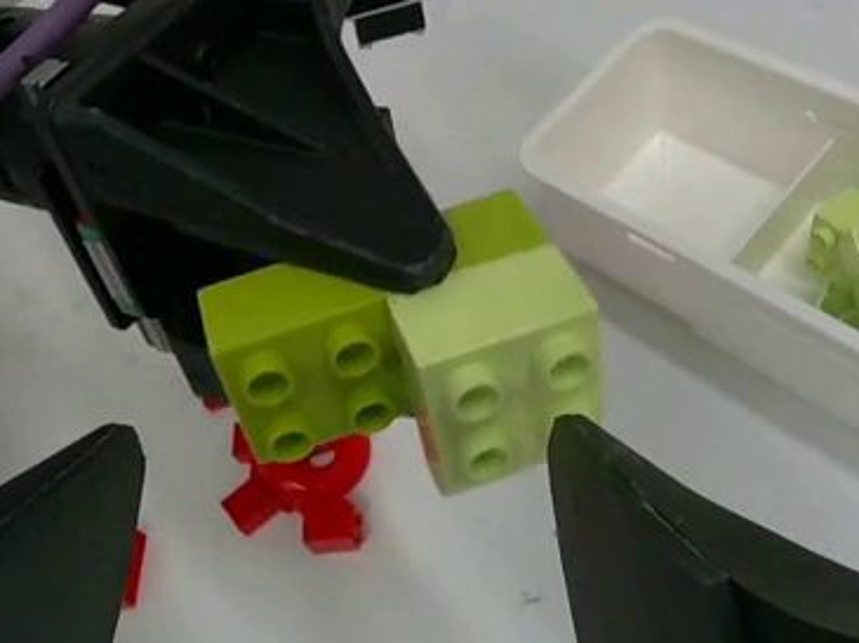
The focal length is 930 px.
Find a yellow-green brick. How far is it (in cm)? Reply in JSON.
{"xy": [500, 347], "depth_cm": 15.3}
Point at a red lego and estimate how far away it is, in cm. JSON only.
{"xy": [311, 488], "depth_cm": 37.9}
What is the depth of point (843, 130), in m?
0.354
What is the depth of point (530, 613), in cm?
33.8
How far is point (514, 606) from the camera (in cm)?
34.1
